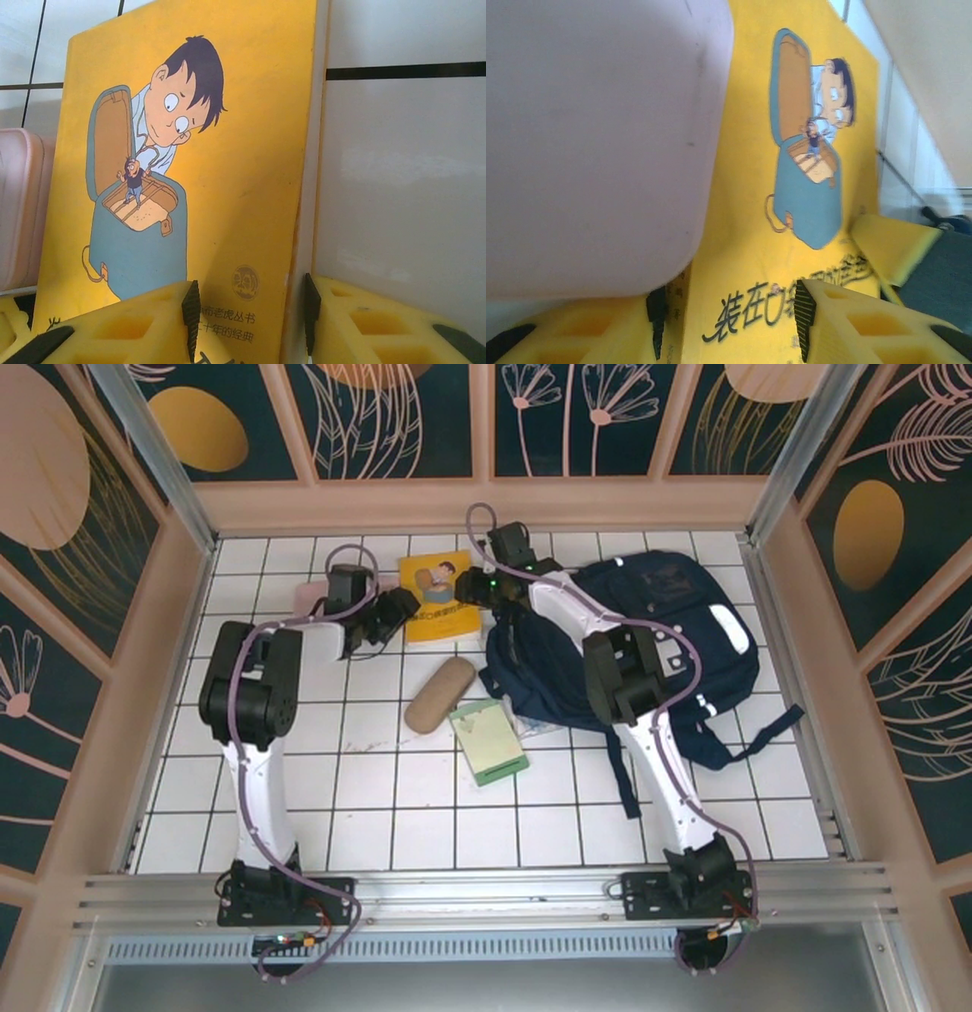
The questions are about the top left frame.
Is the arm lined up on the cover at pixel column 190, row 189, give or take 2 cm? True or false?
False
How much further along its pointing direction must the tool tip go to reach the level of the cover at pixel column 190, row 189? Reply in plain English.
The remaining forward travel before the fingers are even with the cover at pixel column 190, row 189 is 24 mm.
